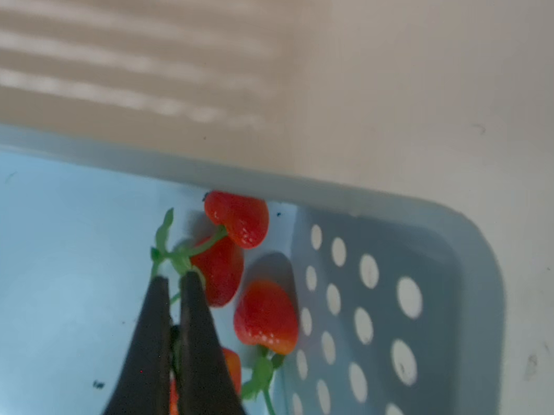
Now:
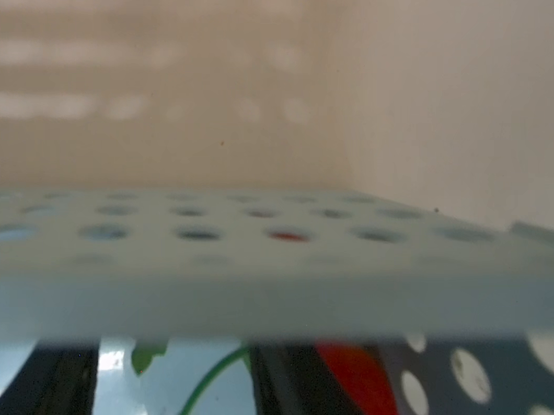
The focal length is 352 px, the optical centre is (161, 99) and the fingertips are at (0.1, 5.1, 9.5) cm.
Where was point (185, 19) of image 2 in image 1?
[184, 45]
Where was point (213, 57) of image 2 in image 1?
[202, 75]
